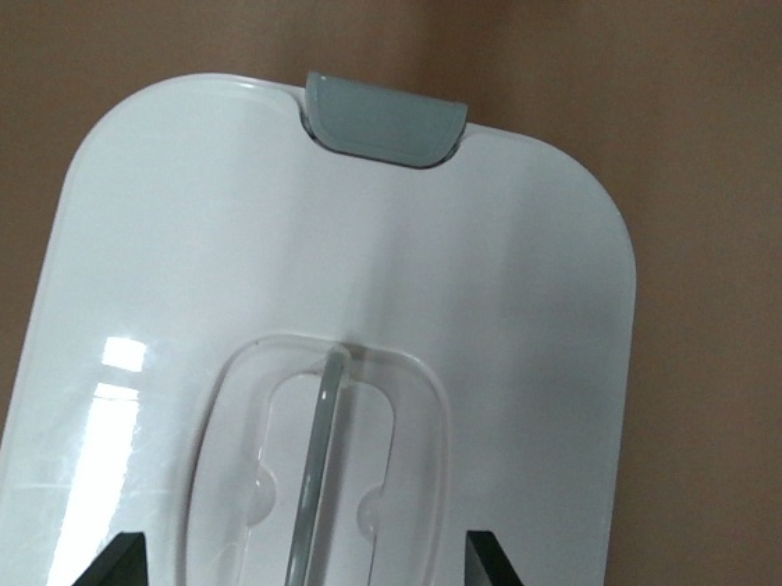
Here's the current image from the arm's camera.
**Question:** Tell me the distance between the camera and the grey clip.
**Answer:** Approx. 10.1in.

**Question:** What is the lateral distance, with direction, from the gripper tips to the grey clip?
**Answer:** 0.7in right.

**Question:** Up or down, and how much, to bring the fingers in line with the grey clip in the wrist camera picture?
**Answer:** 6.3in up.

